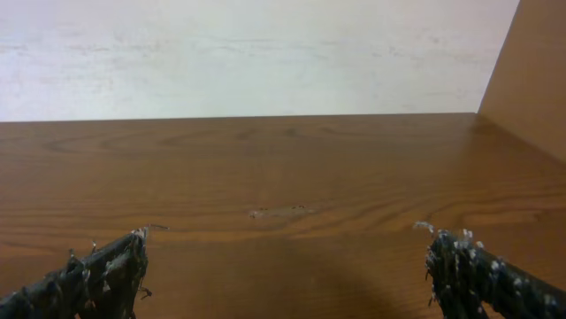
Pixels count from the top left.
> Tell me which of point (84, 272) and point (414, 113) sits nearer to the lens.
Should be point (84, 272).
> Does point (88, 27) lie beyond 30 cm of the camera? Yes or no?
Yes
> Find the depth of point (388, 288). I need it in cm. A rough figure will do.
Its depth is about 28 cm.
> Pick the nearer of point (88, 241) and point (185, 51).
Pretty sure it's point (88, 241).
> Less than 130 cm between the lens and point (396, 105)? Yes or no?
Yes
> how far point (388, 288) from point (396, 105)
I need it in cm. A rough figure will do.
~48 cm
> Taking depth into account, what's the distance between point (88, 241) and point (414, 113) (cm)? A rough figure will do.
The distance is about 67 cm.
